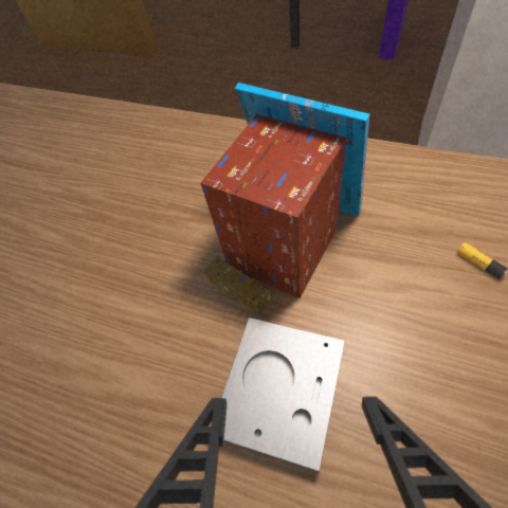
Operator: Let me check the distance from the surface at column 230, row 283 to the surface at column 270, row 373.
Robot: 0.102 m
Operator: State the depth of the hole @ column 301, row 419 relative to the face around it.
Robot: 0.010 m
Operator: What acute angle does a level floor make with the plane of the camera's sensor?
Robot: 34 degrees
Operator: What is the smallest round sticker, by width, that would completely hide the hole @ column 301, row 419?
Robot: 0.017 m
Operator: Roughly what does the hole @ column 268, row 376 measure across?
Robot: 0.050 m
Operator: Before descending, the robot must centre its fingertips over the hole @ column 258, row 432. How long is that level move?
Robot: 0.040 m
